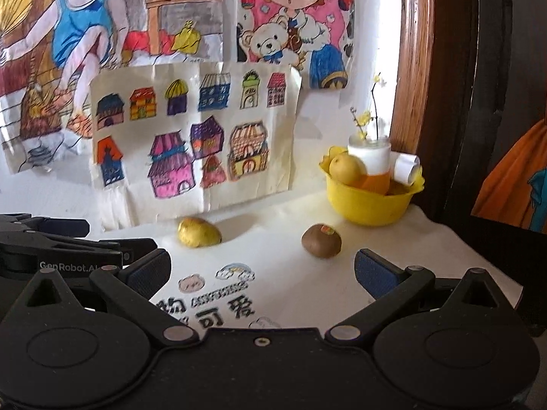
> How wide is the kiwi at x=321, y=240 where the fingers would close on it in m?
0.062
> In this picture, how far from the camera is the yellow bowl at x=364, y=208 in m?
0.479
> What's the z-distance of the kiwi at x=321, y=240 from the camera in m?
0.435
